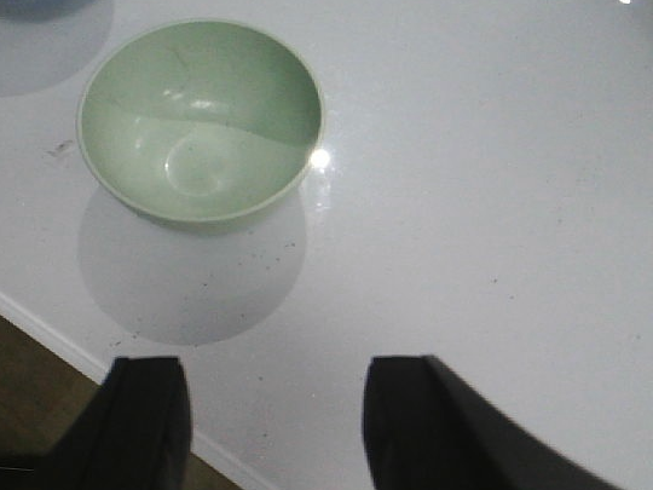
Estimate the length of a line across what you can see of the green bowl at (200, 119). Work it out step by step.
Physical size ~ 12.8 cm
Edges: (79, 121), (321, 121)
Size in pixels = 321 - 79 = 242 px
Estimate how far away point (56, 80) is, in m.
0.408
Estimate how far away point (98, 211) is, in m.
0.366
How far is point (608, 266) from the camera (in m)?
0.359
